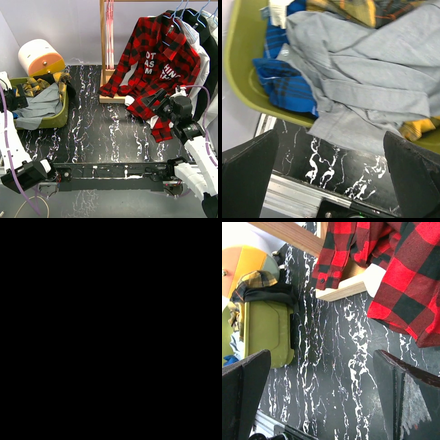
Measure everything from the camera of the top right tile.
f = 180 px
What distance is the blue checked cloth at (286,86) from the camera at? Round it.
About 26 cm.
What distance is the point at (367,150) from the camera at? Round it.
About 24 cm.
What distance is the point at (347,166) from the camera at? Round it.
About 42 cm.
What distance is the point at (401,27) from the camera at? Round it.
About 25 cm.
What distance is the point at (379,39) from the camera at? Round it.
About 26 cm.
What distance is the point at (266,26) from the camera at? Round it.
About 31 cm.
